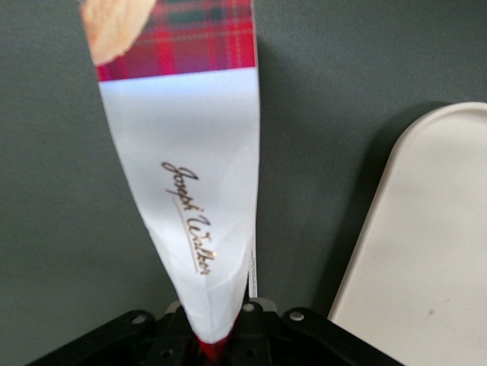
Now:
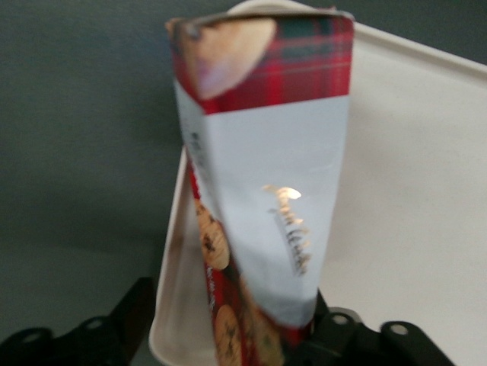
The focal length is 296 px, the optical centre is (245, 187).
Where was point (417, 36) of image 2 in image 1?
out of view
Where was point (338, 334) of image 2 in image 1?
on the gripper
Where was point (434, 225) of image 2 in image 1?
out of view
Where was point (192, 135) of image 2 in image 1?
moved
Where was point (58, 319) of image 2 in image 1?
out of view
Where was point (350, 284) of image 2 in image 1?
out of view
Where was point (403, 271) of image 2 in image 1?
out of view
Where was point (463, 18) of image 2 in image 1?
out of view
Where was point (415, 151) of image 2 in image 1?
out of view
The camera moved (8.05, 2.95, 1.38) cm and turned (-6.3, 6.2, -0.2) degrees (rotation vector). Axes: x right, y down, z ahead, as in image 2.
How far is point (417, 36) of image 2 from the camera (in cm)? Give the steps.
In image 1: out of view, so can't triangulate
Depth by eye ~ 16.1 cm
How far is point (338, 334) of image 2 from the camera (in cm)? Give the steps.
In image 1: it moves with the camera, so can't triangulate
Depth by eye ~ 9.9 cm
